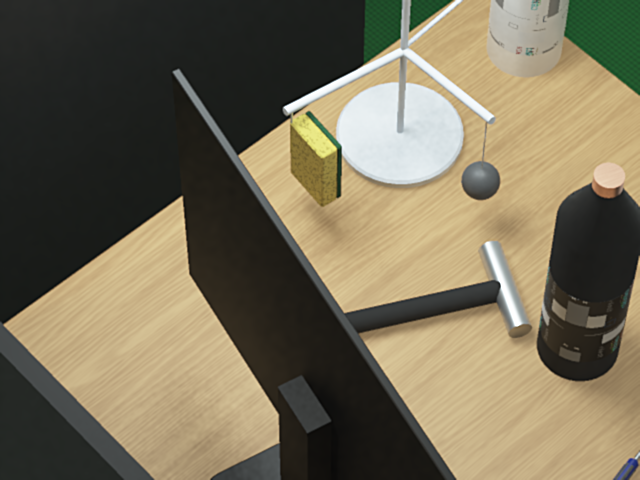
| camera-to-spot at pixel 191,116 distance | 1.98 meters |
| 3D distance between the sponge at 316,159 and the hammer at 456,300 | 0.21 meters |
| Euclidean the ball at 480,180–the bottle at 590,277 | 0.24 meters |
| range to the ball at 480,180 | 2.37 meters |
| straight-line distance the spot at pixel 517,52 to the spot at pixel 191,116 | 0.65 meters |
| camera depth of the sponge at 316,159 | 2.33 meters |
